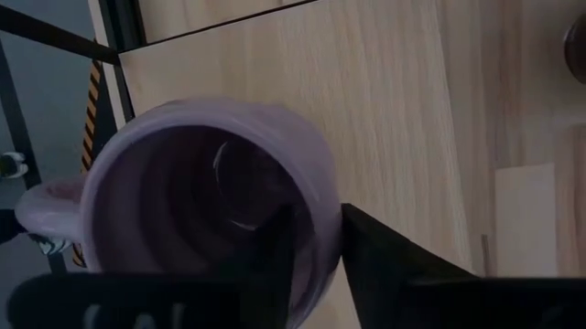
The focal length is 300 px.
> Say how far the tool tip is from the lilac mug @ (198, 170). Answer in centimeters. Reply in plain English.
Something like 7 cm.
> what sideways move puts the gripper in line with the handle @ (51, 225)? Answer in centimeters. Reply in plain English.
My estimate is 10 cm to the left.
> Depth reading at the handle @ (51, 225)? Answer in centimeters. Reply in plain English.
About 11 cm from the camera.
